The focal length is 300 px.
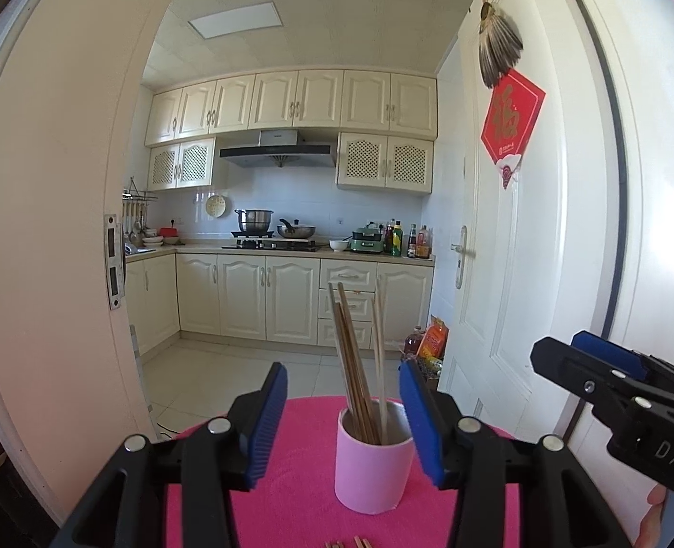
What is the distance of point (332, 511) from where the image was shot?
0.240m

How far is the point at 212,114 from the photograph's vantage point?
2.176m

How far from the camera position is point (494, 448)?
6.2 cm

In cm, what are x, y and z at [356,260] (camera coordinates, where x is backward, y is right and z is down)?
(-214.0, 13.9, -10.1)

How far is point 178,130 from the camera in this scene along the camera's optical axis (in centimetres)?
222.0

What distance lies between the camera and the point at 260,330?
2.298m

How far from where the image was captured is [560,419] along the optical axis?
386 mm

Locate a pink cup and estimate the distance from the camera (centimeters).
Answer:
(374,458), 22.2 centimeters

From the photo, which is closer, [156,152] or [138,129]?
[138,129]

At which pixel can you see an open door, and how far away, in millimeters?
(492, 262), 831 millimeters

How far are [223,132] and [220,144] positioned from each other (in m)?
0.178

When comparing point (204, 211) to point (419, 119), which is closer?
point (419, 119)

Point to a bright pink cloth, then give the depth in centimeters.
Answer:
(292, 511), 23.7 centimeters

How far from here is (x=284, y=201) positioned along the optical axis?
260.3 centimetres

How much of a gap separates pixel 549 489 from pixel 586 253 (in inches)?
20.79

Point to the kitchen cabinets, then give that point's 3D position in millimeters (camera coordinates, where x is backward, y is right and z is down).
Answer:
(292, 104), at (-2122, -372, -1398)

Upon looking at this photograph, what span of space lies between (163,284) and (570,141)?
2507mm

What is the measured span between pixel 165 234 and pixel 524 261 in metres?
2.955

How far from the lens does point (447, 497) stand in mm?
251

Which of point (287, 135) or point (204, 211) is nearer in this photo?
point (287, 135)

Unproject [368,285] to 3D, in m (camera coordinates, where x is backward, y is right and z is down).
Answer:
(-2.160, 0.232, 0.087)
